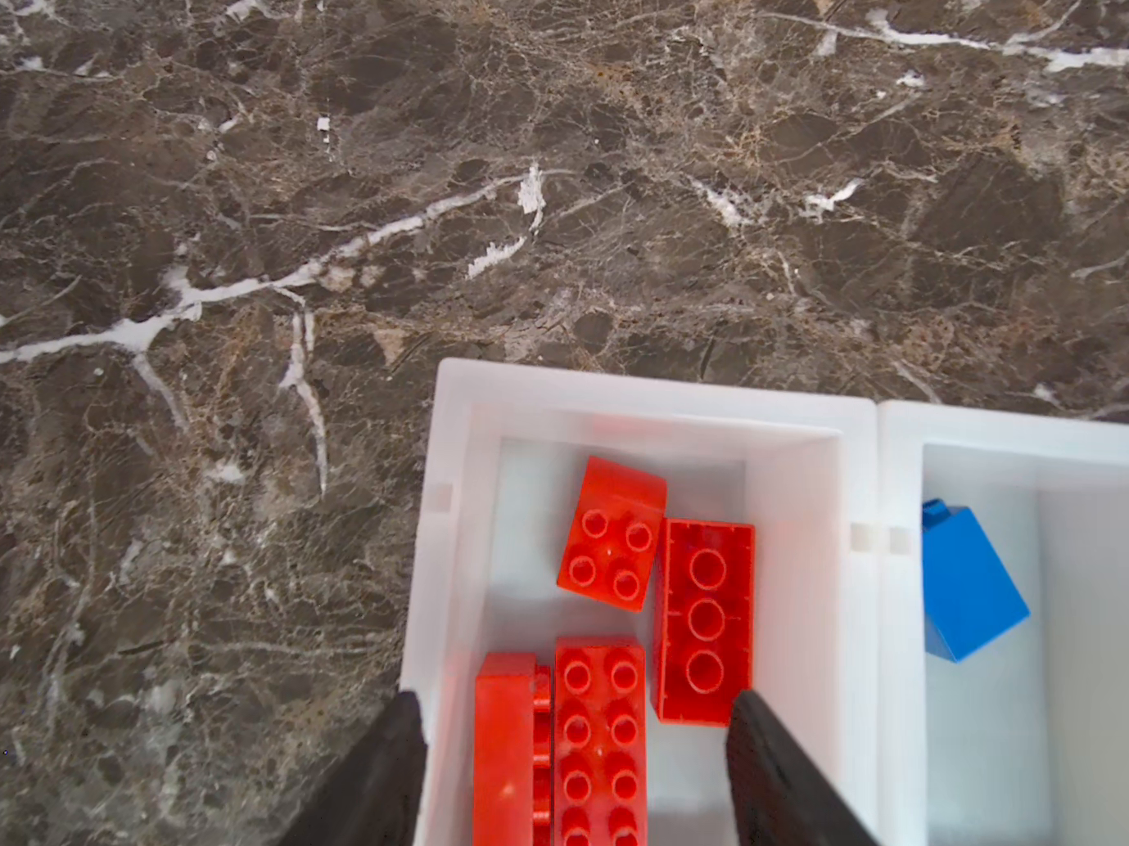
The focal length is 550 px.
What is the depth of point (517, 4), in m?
0.258
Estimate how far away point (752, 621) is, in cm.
19.2
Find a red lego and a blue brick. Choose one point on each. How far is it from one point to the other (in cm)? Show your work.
Red lego: at (612, 540), depth ≈ 20.1 cm
Blue brick: at (973, 601), depth ≈ 18.5 cm
Offset across the image ≈ 12.1 cm
Depth offset = 20.1 - 18.5 = 1.6 cm
Total distance = √(offset across the image² + depth offset²) = √(12.1² + 1.6²) = 12.2 cm
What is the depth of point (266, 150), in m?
0.244
